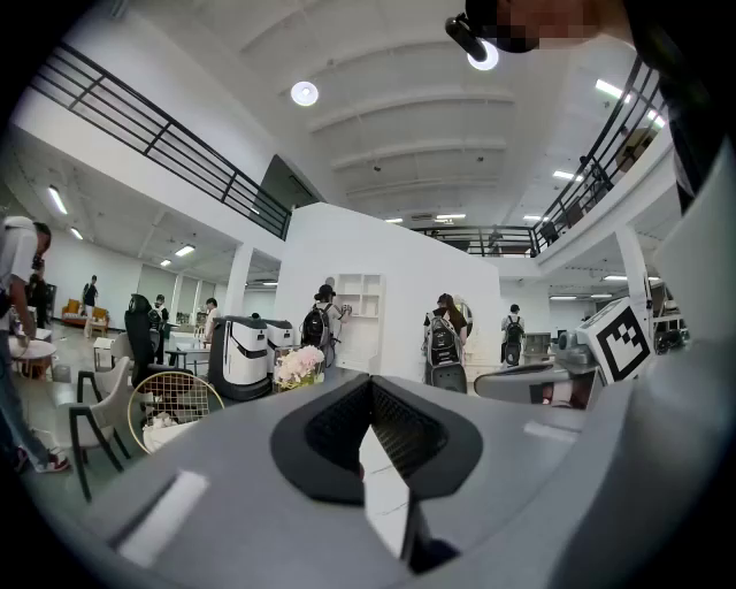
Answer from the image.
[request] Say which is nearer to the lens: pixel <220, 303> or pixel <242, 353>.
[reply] pixel <242, 353>
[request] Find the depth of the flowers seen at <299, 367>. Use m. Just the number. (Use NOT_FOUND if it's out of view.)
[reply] 0.46
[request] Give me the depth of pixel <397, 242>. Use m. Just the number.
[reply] 2.80
